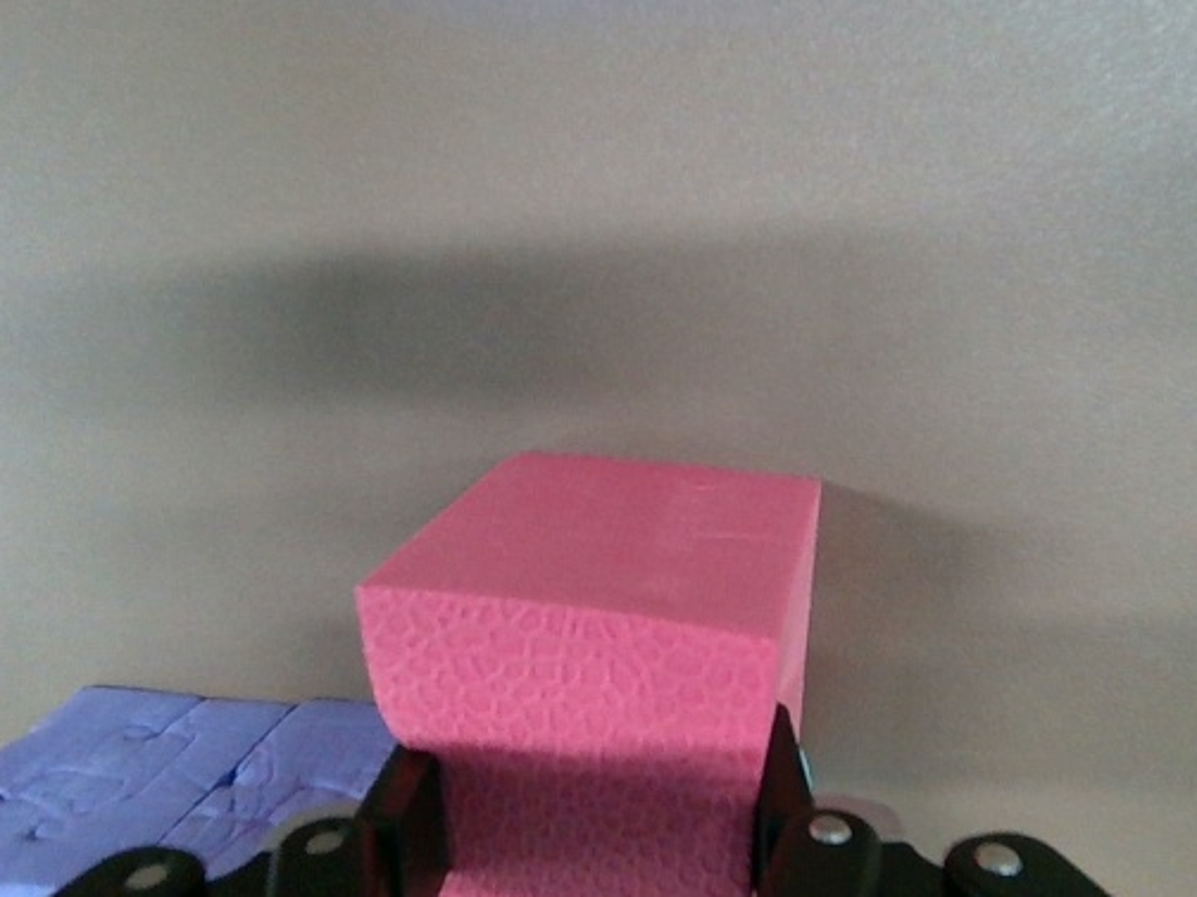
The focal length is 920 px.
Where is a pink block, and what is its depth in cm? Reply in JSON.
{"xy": [586, 634], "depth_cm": 11.9}
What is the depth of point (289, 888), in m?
0.103
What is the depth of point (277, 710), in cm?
21.6
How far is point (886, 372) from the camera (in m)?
0.161
